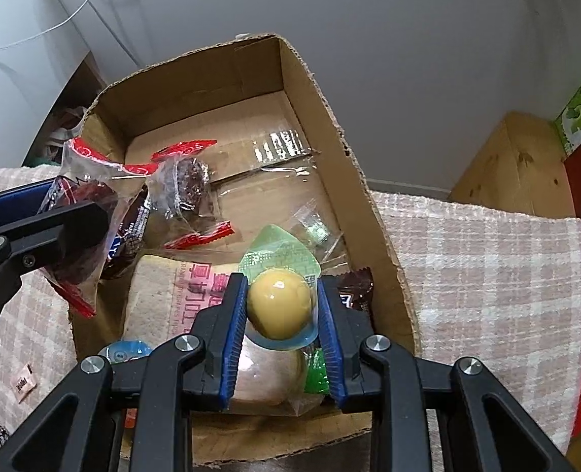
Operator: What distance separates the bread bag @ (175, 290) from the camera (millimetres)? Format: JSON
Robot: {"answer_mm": 168}
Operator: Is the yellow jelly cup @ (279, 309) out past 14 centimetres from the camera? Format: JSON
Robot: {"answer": false}
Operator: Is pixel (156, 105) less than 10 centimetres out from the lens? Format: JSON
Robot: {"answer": false}
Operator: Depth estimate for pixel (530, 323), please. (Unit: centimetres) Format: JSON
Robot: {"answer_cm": 17.7}
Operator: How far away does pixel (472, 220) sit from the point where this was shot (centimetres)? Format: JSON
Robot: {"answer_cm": 20.6}
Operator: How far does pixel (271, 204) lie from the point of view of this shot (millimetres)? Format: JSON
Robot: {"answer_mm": 219}
